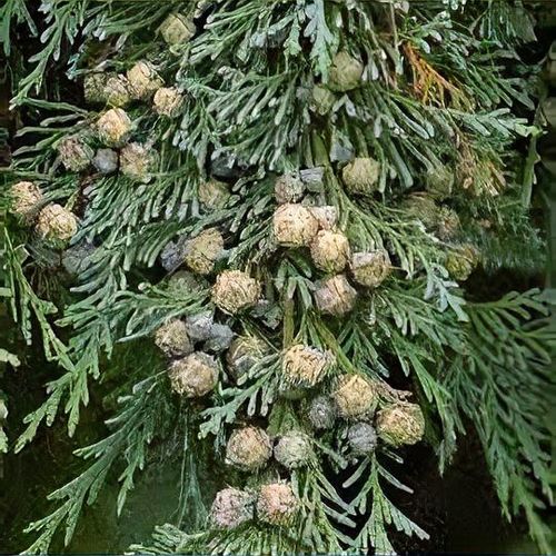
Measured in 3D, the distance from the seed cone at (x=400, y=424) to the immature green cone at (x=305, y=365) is 1 inch.
